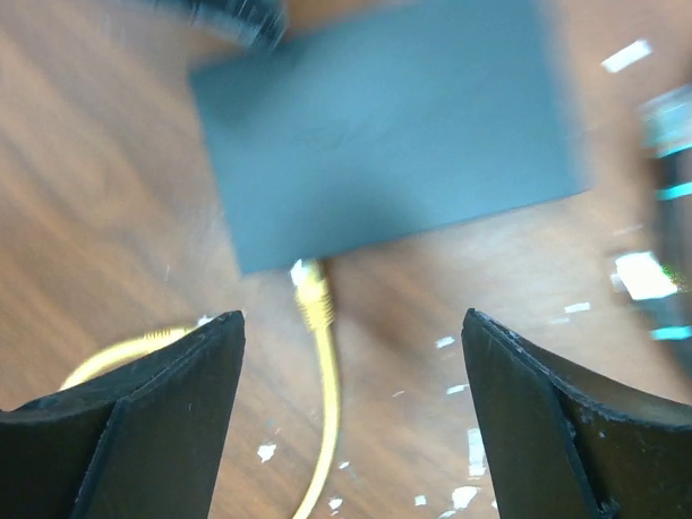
Query: Please verify whether the lens is less than 18 cm from pixel (441, 345).
Result: Nope.
Query: Pixel (74, 422) and pixel (152, 25): how much farther off is the second one? A rough figure will do.
Result: I'd say 17 cm.
Query: How far back from the lens is pixel (190, 275)? A rough figure will do.
Result: I'd say 24 cm.
Query: Tell me how far into the scene pixel (329, 400) sits, measured from the camera. A rough figure will do.
Result: 23 cm or so.
Query: Depth reading at pixel (374, 461)? A rough figure will do.
Result: About 24 cm from the camera.
